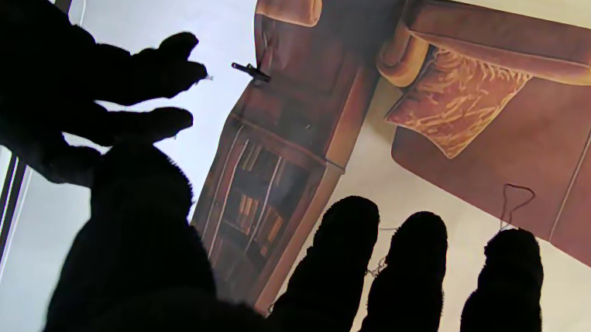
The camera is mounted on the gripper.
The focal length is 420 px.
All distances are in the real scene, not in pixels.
Query: What is the direct line distance between point (176, 20) and point (254, 117)?
Result: Close to 31.4 centimetres.
Query: Is point (462, 162) nearer the camera than point (156, 21) is? Write 1 for yes and 0 for no.
Result: 1
Query: how far away is point (569, 90) from the camera in this shot
Result: 67.4 centimetres.
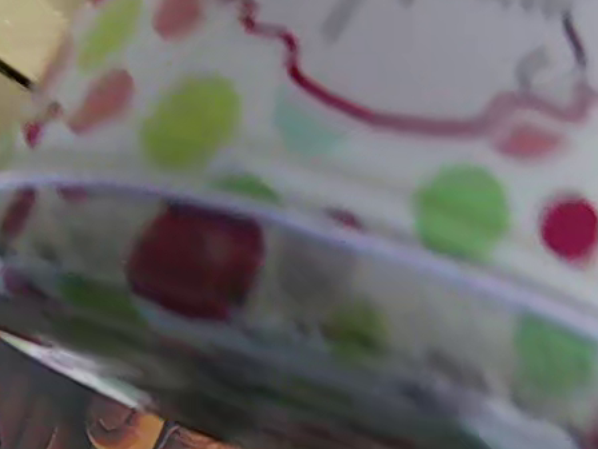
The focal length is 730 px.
Query: What is the direct line distance between point (543, 406) and point (382, 74)?
Result: Close to 3.4 centimetres.
Query: Is point (32, 22) nearer the camera than point (427, 250) is? Write 1 for yes and 0 for no.
Result: 0
Query: how far away is point (382, 74) from the camera in this shot
Result: 7.5 centimetres.
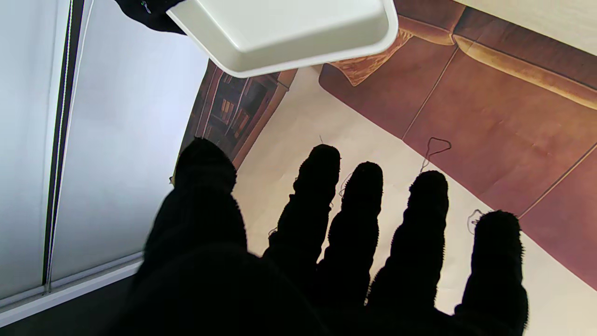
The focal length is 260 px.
Query: What is the direct line distance between point (467, 97) and point (303, 95)?
Result: Close to 52.5 centimetres.
Query: Is point (275, 170) nearer the camera than point (467, 97) is? Write 1 for yes and 0 for no.
Result: 0
Query: how far away is point (12, 306) from the camera in this shot
Result: 148.1 centimetres.
